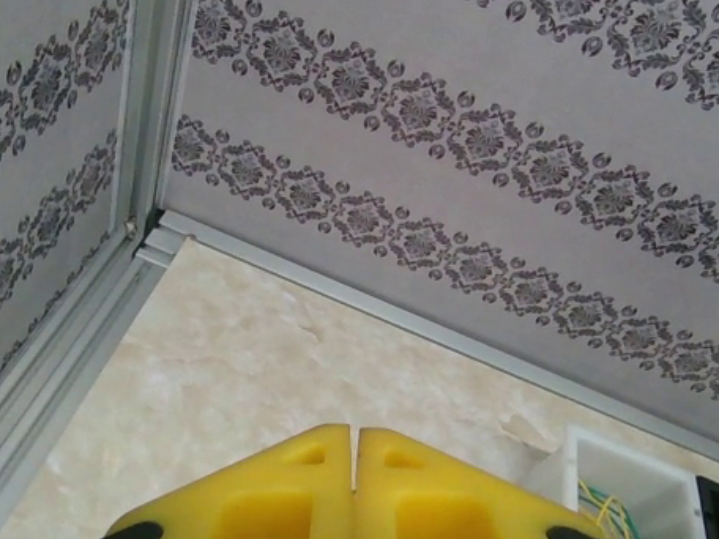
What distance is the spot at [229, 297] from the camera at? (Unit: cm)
The depth is 57.6 centimeters.
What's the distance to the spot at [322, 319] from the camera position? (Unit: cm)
59.8 centimeters from the camera.
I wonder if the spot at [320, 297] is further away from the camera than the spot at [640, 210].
yes
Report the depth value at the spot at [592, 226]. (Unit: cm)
Estimated at 54.0 centimeters.
